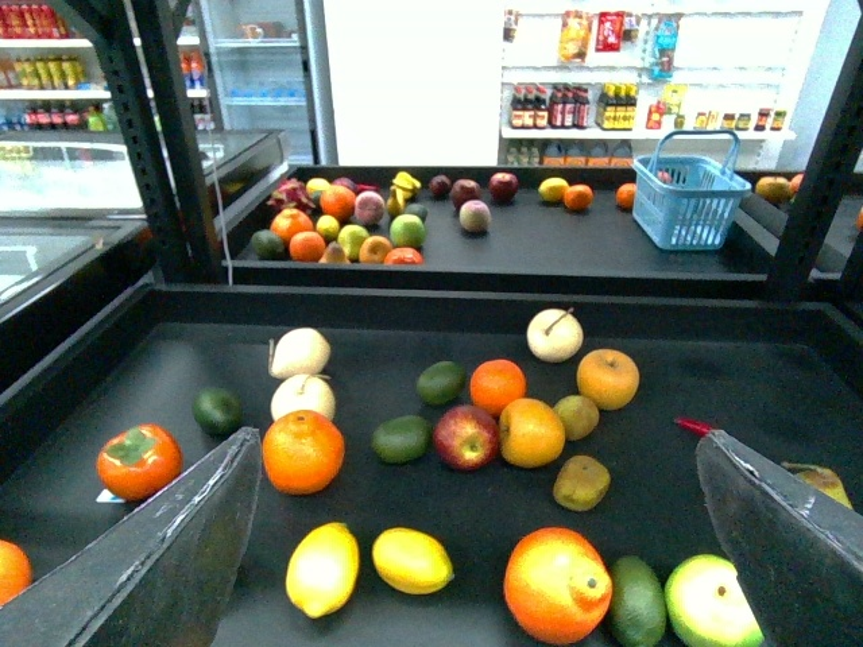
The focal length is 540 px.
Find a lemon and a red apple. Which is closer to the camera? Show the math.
Lemon: at (413, 561), depth ≈ 51.4 cm
Red apple: at (468, 438), depth ≈ 63.2 cm
Compare the depths: 51.4 < 63.2
Closer: lemon
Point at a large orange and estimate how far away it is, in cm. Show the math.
Position in the image: (558, 582)
Edges: (511, 613), (601, 559)
Size in the image = √((601 − 511)² + (613 − 559)²) = 105 px
True size ≈ 9.4 cm
Distance from the camera = focal length × true size / size in the image = 540 × 9.4 / 105 = 48.3 cm
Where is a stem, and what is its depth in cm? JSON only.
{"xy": [564, 316], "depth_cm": 84.0}
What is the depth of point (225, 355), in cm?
89.9
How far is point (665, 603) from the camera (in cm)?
48.4
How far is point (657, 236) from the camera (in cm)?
121.2
